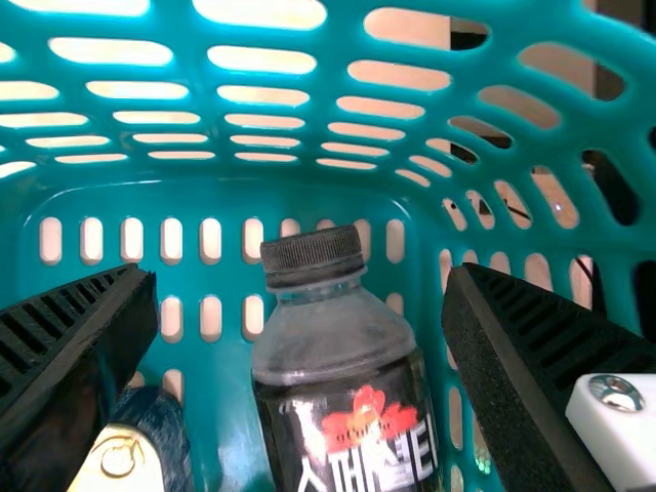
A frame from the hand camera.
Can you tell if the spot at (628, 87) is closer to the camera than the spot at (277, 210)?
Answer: yes
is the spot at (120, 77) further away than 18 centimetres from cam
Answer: no
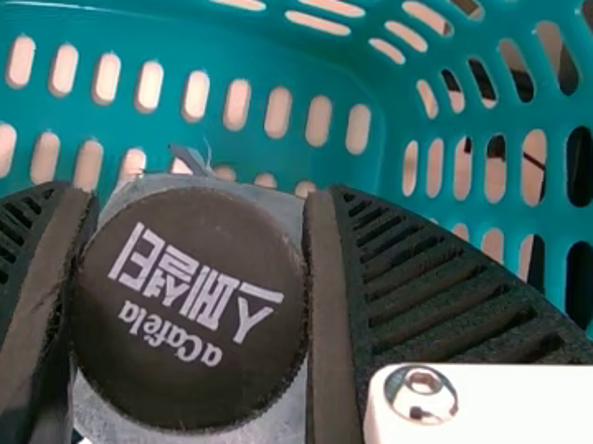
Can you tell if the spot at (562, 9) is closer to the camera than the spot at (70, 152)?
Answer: yes
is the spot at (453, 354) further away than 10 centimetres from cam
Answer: no
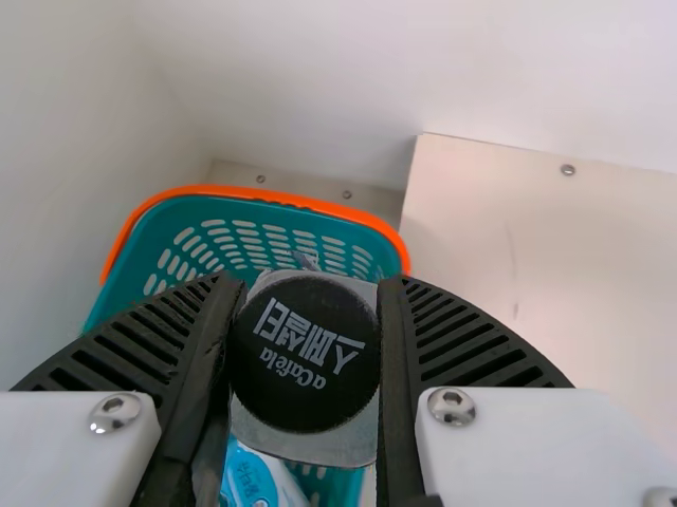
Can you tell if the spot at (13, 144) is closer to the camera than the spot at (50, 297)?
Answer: yes
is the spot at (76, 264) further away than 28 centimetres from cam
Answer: yes
